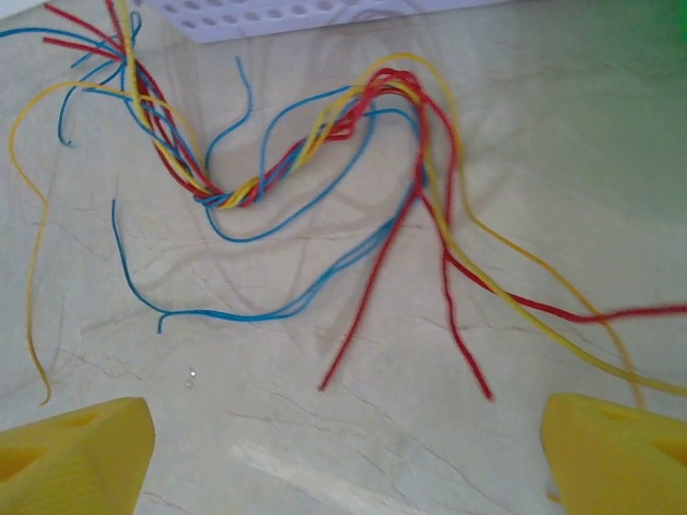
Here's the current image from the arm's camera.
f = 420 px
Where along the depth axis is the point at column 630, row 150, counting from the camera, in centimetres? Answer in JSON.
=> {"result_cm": 18.4}
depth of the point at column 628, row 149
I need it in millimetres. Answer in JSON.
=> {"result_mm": 185}
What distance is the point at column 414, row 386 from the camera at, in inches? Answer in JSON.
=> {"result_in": 8.0}
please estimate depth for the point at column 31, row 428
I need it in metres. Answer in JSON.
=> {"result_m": 0.076}
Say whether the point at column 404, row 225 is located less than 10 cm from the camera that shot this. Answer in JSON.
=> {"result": false}
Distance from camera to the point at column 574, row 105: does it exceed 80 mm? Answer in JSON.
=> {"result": true}
